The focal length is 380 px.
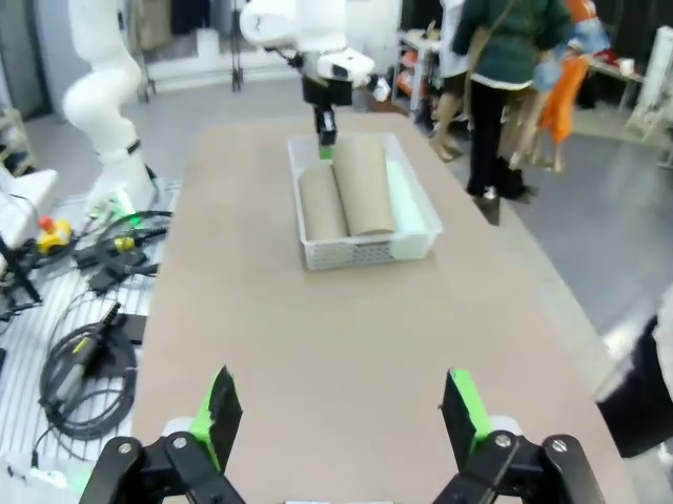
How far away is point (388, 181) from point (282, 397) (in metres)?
0.34

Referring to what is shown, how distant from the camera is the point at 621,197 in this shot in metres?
2.44

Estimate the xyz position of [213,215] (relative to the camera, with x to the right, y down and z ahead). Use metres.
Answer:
(-0.229, -0.094, 0.675)

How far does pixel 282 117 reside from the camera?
2.98m

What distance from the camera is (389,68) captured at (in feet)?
12.01

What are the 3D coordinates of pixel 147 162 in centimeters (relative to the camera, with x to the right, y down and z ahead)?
(-137.2, -75.5, 244.2)

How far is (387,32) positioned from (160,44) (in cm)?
233.1

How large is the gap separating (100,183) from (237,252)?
0.52 metres

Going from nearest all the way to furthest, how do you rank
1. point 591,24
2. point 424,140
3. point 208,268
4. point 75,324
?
point 208,268, point 75,324, point 424,140, point 591,24

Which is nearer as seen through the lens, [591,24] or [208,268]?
[208,268]

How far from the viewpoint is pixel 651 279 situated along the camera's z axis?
180.0cm

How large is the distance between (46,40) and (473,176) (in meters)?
4.08

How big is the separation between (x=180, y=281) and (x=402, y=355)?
13.73 inches

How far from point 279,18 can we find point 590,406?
729 millimetres

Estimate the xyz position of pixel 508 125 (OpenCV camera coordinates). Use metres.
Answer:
(1.076, -0.897, 2.137)

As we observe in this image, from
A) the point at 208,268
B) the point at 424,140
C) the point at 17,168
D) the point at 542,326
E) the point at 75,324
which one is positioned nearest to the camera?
the point at 542,326

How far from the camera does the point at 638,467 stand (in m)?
1.03

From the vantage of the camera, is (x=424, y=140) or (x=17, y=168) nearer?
(x=424, y=140)

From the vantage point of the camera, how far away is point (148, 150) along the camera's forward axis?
257.7 cm

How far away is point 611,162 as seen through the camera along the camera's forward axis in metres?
2.89

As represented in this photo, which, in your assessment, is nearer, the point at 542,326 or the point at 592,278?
the point at 542,326

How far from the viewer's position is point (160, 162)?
2.44 m

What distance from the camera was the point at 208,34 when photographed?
3188 mm
